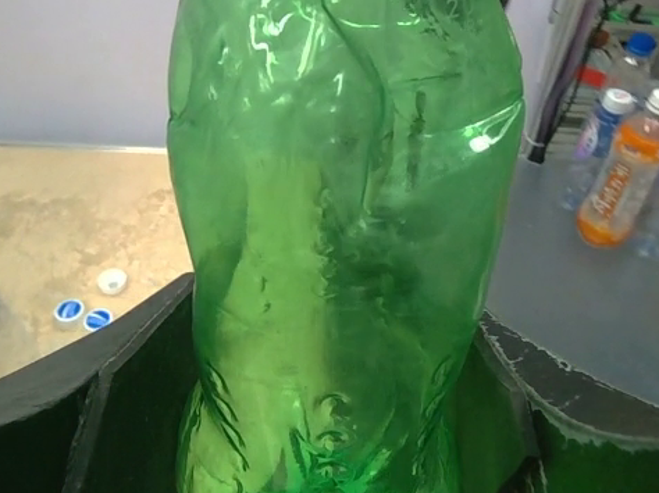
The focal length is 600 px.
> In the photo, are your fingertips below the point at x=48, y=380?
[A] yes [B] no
B
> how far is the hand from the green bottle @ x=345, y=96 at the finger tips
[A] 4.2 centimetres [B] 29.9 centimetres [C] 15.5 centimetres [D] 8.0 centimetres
D
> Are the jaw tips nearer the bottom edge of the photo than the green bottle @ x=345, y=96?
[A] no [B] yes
B
